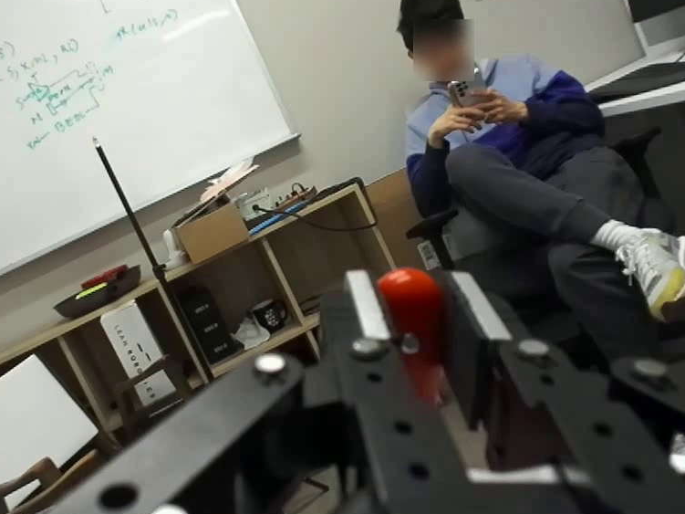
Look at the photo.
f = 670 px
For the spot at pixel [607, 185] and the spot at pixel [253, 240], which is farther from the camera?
The spot at pixel [253, 240] is deeper.
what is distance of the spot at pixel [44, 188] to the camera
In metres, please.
It's about 2.10 meters away.
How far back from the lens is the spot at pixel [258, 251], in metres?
Somewhere near 2.21 meters.
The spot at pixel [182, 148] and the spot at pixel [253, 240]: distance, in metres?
Around 0.47 meters, point to point.
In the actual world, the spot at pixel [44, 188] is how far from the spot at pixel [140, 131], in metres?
Around 0.36 meters, point to point.
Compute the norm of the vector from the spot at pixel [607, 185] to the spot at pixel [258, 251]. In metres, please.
About 1.08 meters, straight-line.
